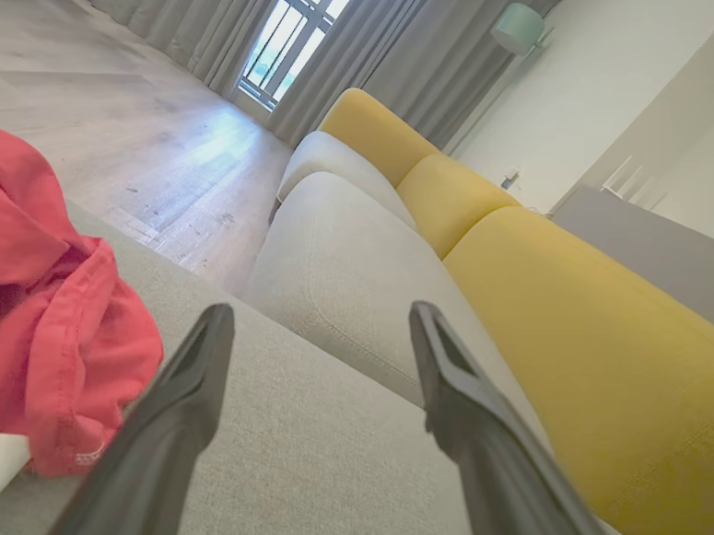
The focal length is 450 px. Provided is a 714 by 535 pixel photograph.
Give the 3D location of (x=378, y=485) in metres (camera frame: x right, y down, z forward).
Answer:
(0.015, 0.157, 0.319)

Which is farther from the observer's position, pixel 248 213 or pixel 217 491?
pixel 248 213

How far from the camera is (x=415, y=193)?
2.42 m

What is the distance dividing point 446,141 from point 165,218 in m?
2.82

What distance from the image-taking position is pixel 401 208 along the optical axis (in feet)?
6.45

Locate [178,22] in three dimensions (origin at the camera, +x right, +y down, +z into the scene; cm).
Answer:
(-128.9, -177.7, 317.7)

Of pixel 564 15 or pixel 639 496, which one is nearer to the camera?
pixel 639 496

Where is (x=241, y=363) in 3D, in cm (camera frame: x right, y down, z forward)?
(-8.8, 7.3, 33.7)

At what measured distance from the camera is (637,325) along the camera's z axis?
2.942 feet

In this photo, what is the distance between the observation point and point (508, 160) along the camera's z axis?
2.56 metres

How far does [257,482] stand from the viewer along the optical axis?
0.25 metres

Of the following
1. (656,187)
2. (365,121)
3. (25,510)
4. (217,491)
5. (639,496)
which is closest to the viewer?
(25,510)

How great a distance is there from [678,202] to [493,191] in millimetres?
677

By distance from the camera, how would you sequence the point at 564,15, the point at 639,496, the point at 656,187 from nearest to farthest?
the point at 639,496
the point at 656,187
the point at 564,15

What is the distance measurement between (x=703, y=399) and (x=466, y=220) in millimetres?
1129

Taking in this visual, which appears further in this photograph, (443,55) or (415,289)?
(443,55)

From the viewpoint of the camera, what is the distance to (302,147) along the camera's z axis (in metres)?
2.25

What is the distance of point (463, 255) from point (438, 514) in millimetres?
1349

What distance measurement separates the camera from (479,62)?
11.355 ft

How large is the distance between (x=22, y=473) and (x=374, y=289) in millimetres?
620

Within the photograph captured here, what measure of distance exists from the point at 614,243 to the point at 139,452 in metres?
1.72

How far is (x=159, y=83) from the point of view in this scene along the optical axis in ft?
8.20

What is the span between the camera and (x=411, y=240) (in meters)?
1.35
